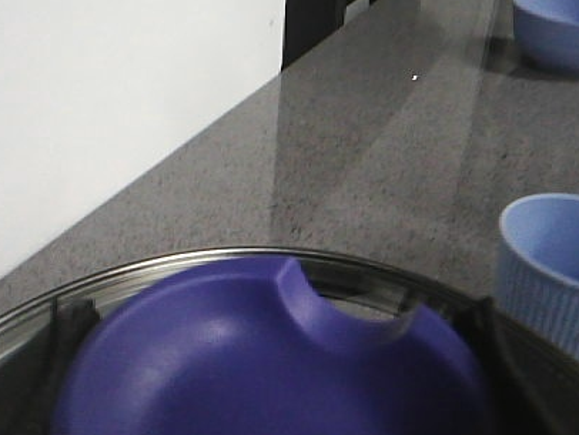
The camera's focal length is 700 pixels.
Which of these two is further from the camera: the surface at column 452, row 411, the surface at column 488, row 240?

the surface at column 488, row 240

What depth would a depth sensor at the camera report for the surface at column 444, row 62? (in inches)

32.7 in

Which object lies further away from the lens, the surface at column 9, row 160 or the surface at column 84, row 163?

the surface at column 84, row 163

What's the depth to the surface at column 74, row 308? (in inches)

4.0 in

